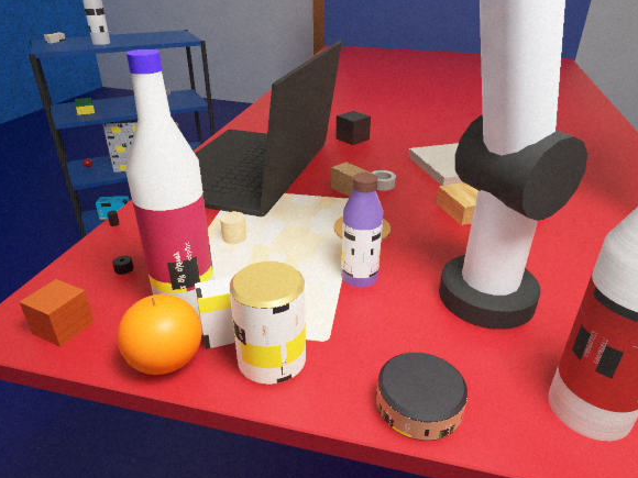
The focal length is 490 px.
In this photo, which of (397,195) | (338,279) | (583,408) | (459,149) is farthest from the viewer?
(397,195)

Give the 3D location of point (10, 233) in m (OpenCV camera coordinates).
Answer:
(-1.572, -0.028, 2.497)

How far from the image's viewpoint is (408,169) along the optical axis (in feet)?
3.200

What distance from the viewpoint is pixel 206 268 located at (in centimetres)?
58.1

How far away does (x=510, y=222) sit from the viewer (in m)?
0.528

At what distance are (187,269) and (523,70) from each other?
0.400 metres

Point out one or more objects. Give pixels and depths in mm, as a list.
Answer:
- cube (353, 128): 1065 mm
- can (268, 321): 458 mm
- bottle (166, 189): 503 mm

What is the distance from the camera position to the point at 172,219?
52.1 centimetres

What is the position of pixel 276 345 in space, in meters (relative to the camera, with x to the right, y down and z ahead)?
(-0.041, 0.104, 0.476)

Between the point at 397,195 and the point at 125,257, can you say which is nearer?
the point at 125,257

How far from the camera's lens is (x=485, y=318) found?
0.571 m

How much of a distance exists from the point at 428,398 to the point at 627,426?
0.601 ft

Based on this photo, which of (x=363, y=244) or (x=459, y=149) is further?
(x=363, y=244)

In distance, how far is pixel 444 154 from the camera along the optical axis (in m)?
0.992

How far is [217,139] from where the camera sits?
1080 millimetres

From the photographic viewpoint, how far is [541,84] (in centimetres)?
43.7

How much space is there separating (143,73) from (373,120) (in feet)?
2.769

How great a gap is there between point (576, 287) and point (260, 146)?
2.186 ft
